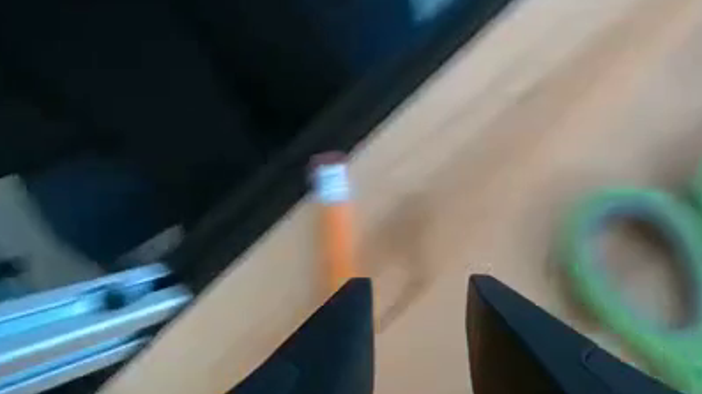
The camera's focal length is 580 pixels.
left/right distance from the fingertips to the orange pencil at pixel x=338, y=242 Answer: For the orange pencil at pixel x=338, y=242: 1.8 centimetres left.
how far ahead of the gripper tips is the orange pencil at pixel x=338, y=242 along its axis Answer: 6.9 centimetres from the fingertips.
